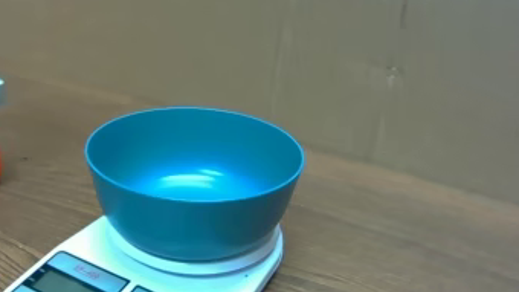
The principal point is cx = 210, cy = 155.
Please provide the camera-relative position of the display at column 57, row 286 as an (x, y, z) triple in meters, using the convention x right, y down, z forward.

(-0.109, 0.093, 0.351)

